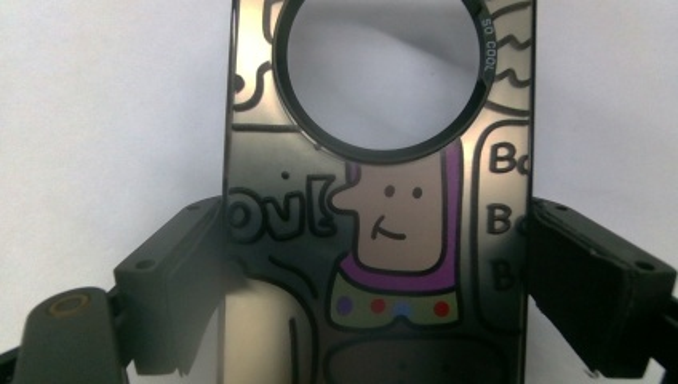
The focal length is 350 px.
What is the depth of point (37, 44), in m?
0.114
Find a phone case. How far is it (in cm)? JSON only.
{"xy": [374, 208], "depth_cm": 7.6}
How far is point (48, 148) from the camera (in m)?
0.112
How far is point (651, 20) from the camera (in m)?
0.111
